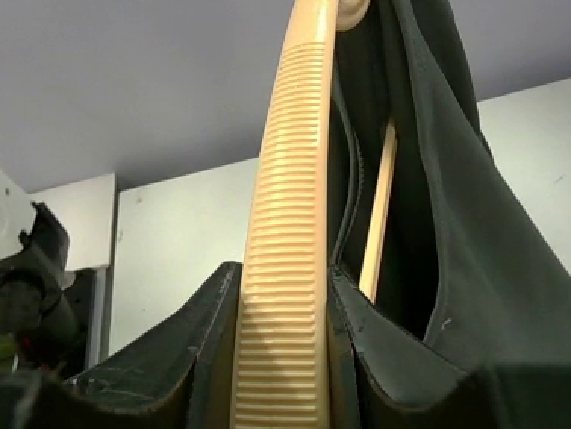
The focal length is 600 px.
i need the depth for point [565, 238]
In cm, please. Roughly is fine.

Roughly 60 centimetres.

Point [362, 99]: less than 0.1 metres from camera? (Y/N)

N.

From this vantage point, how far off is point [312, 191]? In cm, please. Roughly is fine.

Roughly 12 centimetres.

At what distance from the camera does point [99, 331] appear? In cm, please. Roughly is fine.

Roughly 60 centimetres.

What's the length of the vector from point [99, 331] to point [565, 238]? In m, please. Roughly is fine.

Roughly 0.47 metres.

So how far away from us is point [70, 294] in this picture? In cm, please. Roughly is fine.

Roughly 64 centimetres.

